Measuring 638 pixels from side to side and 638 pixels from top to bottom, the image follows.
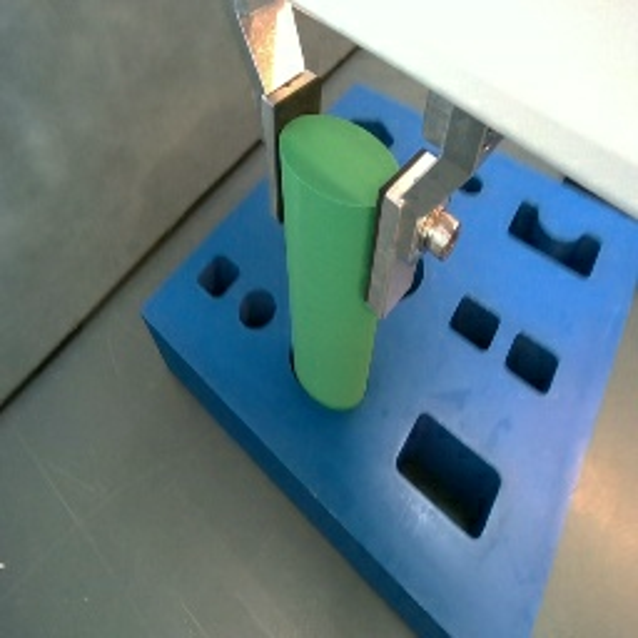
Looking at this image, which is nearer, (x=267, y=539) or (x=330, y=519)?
(x=330, y=519)

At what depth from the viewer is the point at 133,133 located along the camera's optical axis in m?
0.309

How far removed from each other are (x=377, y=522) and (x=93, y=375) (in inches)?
8.39

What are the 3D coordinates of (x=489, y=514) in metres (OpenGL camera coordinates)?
(0.079, -0.065, -0.173)

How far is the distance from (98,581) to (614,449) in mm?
305

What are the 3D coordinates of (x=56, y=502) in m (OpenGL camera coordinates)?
(-0.156, -0.082, -0.235)

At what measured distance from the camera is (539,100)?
0.064m

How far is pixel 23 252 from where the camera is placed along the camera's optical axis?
0.877 ft

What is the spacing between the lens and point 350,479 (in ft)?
0.600

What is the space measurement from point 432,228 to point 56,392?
0.270 metres

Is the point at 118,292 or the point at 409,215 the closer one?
the point at 409,215

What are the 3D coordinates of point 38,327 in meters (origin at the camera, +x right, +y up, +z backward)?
(-0.192, -0.003, -0.272)

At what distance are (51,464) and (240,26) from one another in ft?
0.765

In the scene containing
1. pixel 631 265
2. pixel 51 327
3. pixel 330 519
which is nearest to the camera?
pixel 330 519

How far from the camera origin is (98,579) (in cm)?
21.5

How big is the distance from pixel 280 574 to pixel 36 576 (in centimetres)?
13.8

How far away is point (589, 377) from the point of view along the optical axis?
20.0 cm

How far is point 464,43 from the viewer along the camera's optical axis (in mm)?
69

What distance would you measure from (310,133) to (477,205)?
0.164 meters

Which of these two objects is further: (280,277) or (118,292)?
(118,292)

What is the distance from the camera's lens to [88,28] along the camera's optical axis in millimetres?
291

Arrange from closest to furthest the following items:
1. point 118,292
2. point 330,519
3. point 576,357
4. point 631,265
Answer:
point 330,519 → point 576,357 → point 631,265 → point 118,292

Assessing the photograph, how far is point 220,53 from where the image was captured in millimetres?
352
